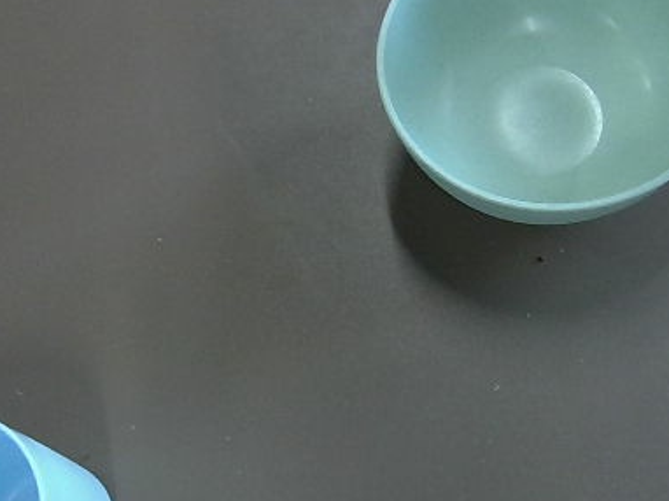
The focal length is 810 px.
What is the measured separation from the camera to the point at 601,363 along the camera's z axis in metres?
0.325

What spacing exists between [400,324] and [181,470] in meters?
0.111

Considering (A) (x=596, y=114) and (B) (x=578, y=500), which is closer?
(B) (x=578, y=500)

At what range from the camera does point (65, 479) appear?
28.5cm

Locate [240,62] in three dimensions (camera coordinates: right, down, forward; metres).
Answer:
(-0.046, -0.091, 0.400)

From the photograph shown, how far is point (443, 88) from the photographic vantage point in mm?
355

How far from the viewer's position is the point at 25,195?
1.287ft

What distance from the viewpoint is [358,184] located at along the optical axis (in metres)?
0.368

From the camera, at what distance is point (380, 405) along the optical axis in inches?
13.06

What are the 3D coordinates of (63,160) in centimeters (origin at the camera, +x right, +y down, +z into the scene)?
(-13.1, -4.3, 39.6)

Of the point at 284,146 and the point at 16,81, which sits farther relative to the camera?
the point at 16,81

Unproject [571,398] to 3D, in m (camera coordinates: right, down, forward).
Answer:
(0.095, 0.059, 0.321)

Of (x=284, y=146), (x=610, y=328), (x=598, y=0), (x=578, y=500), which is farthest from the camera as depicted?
(x=284, y=146)

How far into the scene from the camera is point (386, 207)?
1.188ft

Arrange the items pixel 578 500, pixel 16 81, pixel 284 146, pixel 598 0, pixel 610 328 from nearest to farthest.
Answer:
pixel 578 500 < pixel 610 328 < pixel 598 0 < pixel 284 146 < pixel 16 81

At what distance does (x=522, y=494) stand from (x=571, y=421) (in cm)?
3.5

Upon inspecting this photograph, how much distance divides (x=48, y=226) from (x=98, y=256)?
0.103 feet

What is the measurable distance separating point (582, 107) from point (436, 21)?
0.240ft

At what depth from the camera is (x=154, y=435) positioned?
341 mm

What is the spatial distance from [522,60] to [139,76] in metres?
0.184

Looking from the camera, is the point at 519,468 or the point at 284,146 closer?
the point at 519,468

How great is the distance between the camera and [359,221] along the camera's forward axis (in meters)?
0.362
